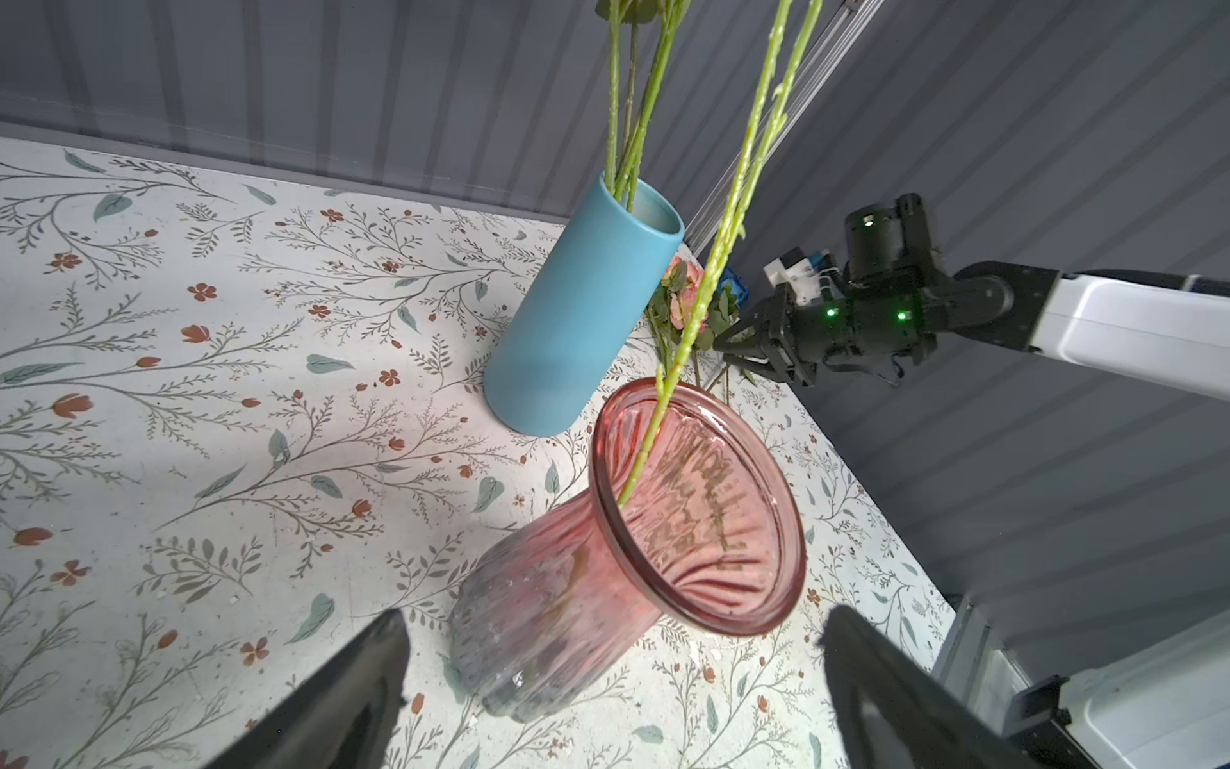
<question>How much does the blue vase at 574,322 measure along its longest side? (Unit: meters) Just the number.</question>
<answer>0.222</answer>
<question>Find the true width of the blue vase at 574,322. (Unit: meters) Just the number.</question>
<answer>0.081</answer>
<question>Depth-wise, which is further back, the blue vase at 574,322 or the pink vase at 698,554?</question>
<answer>blue vase</answer>
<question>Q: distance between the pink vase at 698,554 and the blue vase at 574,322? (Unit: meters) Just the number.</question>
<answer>0.181</answer>
